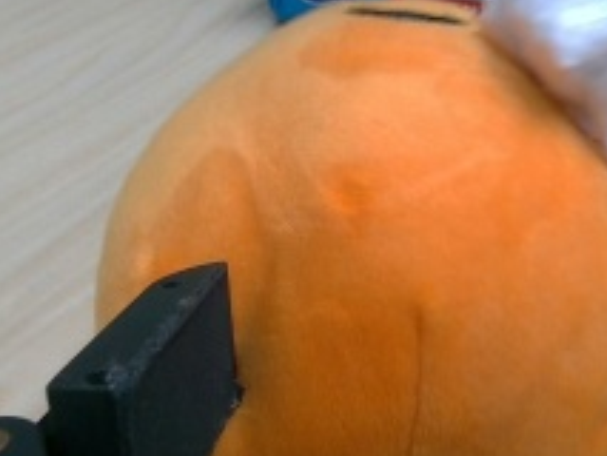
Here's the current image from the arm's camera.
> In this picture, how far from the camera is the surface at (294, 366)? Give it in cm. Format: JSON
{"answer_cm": 8.9}
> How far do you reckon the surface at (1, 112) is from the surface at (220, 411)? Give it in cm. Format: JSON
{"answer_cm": 24.2}
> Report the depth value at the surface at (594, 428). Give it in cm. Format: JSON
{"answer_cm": 8.6}
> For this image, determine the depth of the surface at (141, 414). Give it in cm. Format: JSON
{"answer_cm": 6.8}
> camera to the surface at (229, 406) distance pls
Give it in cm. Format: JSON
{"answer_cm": 9.0}
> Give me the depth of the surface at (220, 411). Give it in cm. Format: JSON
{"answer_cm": 8.8}
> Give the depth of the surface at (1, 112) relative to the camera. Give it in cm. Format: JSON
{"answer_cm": 28.8}
